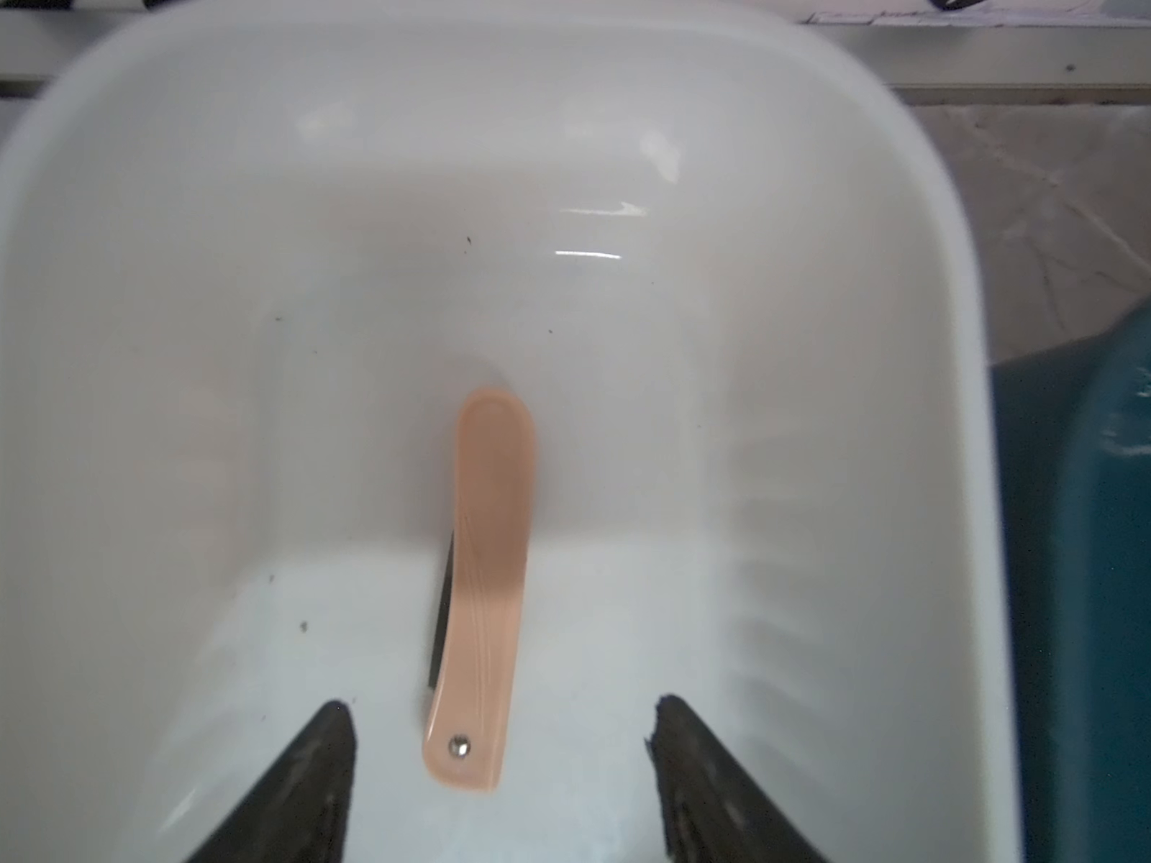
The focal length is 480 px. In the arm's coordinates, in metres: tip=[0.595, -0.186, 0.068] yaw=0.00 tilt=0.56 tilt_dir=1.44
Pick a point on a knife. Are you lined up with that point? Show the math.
Knife: pixel (484, 582)
Going straight down, the gripper lands at: (495, 668)
Gap right in the picture ≈ -0.003 m
Gap up in the picture ≈ 0.020 m
Picture right, in the arm's axes = (cos(yaw), sin(yaw)) = (cos(0.00), sin(0.00)) = (1.000, 0.000)
Picture up, in the arm's axes = (-sin(yaw), cos(yaw)) = (0.000, 1.000)
Move = gap right × picture right + gap up × picture up = -0.003 × (1.000, 0.000) + 0.020 × (0.000, 1.000) = (-0.003, 0.020) m
Target = tip + move = (0.595, -0.186) + (-0.003, 0.020) = (0.592, -0.166) m
Length of the move = √((-0.003)² + 0.020²) = 0.02022 m
Lined up (within 0.02 m)? 0.02022 ≥ 0.02, so no
